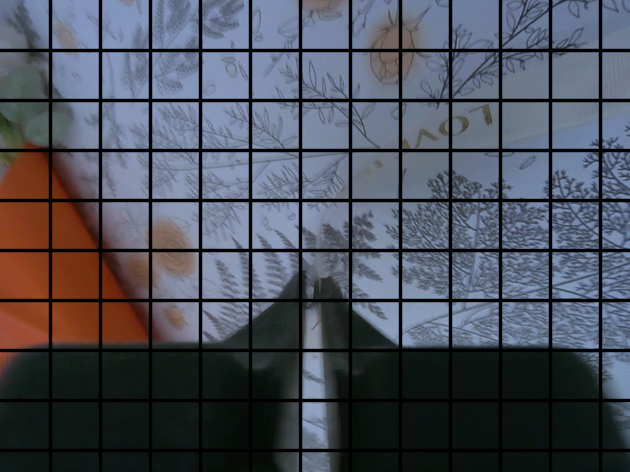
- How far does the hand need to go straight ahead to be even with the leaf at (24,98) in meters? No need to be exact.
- Roughly 0.12 m.
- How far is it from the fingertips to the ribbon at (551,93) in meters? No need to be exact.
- Roughly 0.10 m.
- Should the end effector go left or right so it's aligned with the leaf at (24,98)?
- Left.
